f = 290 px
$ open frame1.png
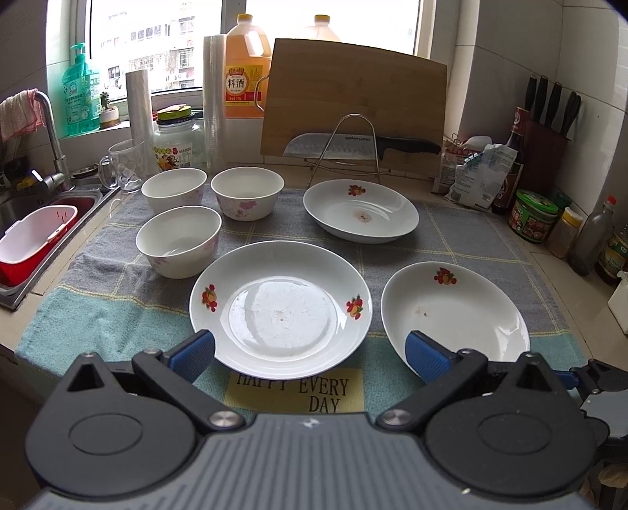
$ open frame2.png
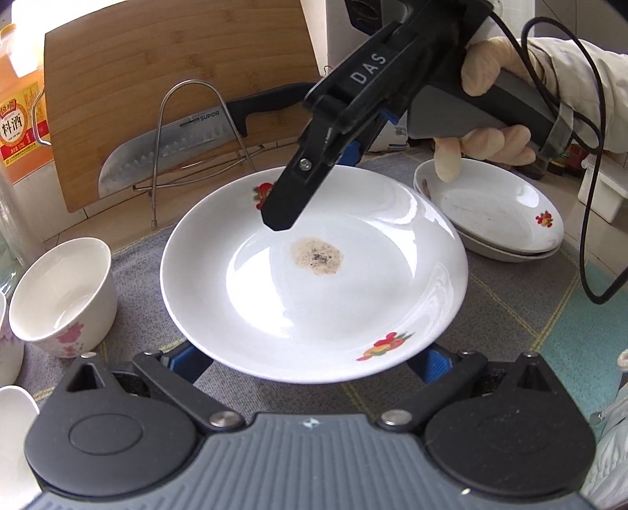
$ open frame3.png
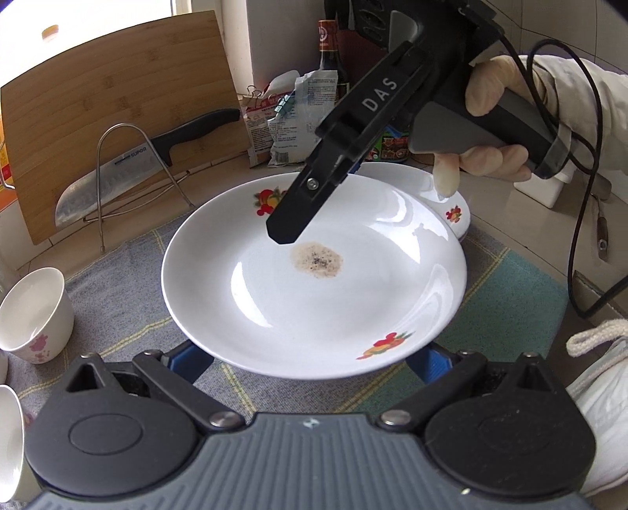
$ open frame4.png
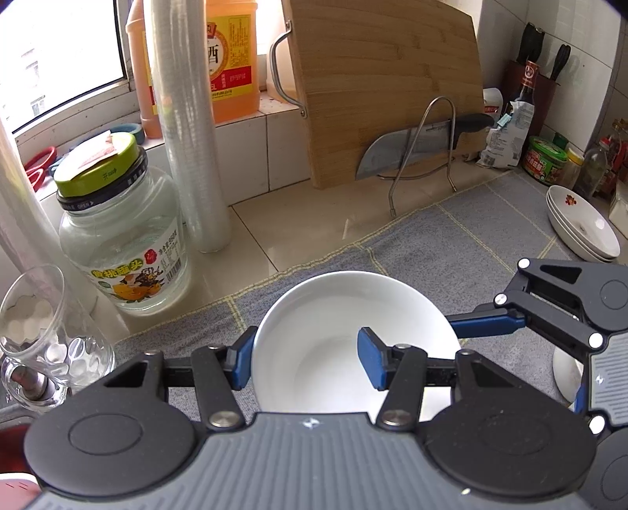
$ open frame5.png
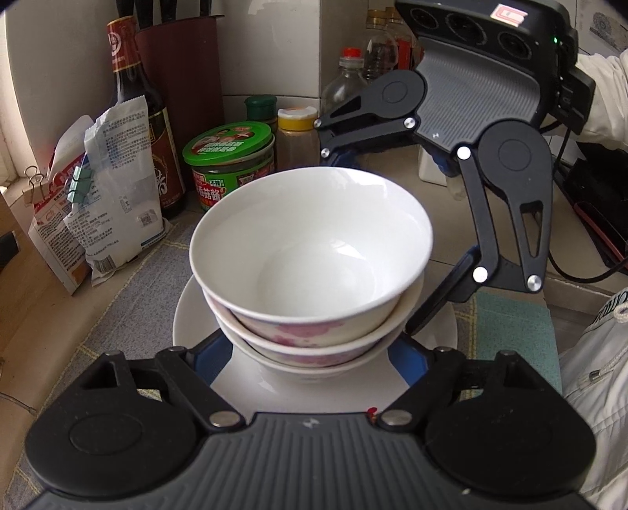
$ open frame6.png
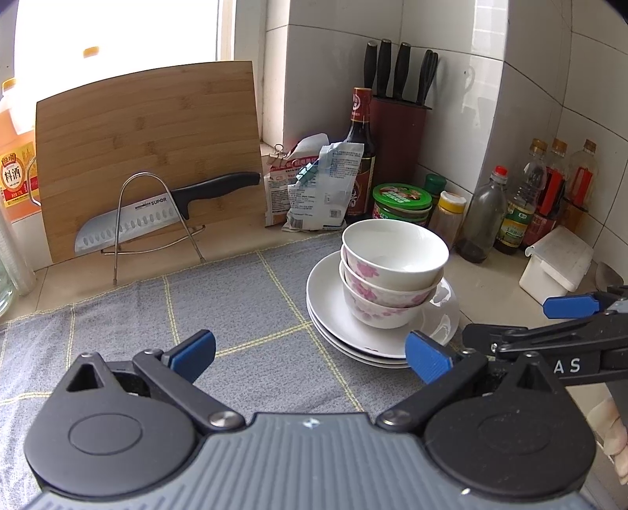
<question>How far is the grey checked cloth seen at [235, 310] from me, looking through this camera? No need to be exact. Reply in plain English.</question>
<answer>About 350 mm.</answer>
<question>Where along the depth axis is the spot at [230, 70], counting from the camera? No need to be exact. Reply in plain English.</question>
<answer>Estimated at 363 mm.</answer>
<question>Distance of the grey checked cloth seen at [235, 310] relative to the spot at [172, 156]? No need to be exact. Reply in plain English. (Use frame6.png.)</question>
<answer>roughly 232 mm</answer>
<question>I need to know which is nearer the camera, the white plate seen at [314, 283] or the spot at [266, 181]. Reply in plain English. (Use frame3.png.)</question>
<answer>Going with the white plate seen at [314, 283].</answer>
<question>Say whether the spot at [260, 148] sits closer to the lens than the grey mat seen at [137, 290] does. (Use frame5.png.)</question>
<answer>no</answer>
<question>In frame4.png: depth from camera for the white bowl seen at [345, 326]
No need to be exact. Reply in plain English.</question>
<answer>The white bowl seen at [345, 326] sits about 163 mm away.</answer>
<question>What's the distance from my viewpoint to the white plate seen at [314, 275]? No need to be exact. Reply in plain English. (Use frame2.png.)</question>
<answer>Around 181 mm.</answer>
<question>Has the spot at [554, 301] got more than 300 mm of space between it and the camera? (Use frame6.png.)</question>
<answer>no</answer>
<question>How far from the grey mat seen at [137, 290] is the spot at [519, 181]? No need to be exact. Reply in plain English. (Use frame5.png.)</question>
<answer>About 301 mm apart.</answer>
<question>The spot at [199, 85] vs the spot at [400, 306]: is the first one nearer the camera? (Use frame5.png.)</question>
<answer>no</answer>
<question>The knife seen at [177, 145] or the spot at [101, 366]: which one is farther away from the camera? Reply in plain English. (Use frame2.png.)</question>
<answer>The knife seen at [177, 145].</answer>
